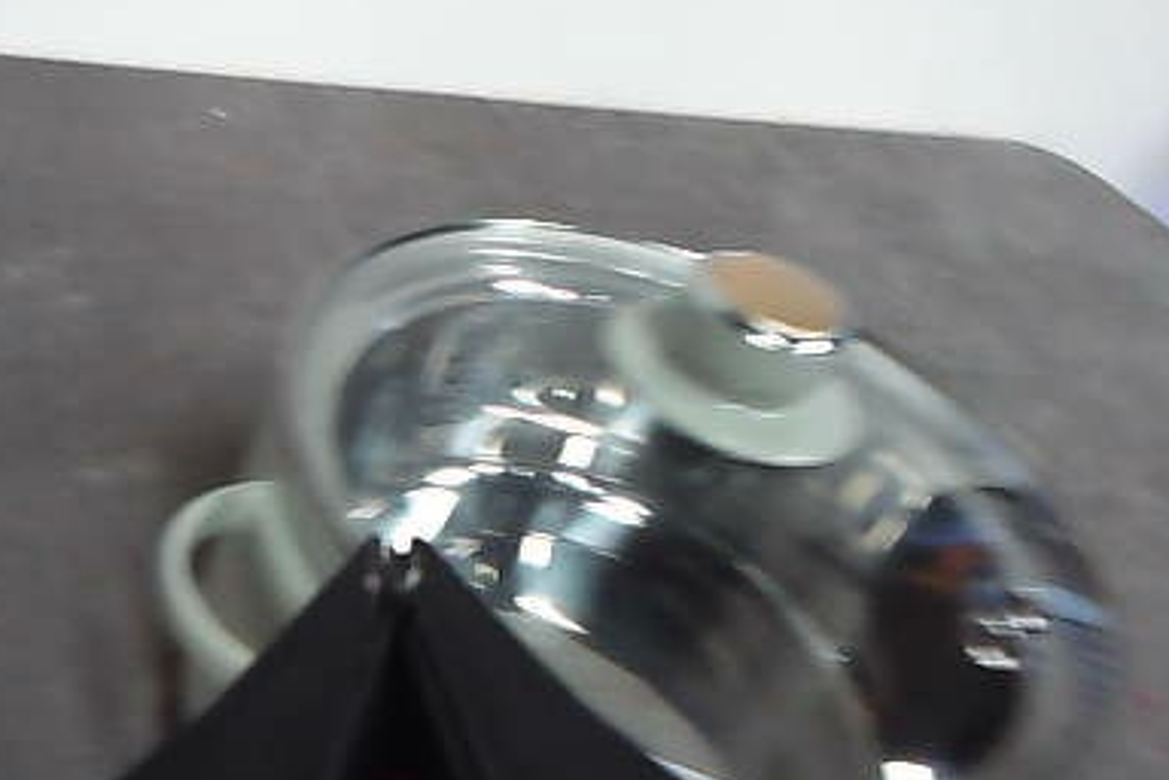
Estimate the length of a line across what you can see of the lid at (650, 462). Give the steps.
Actual size ≈ 23.0 cm
Edges: (348, 268), (1082, 741)
Size in pixels = sqrt((1082 - 348)^2 + (741 - 268)^2) = 873 px
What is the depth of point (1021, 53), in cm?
104.1
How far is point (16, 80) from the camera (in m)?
0.76
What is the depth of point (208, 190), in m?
0.71
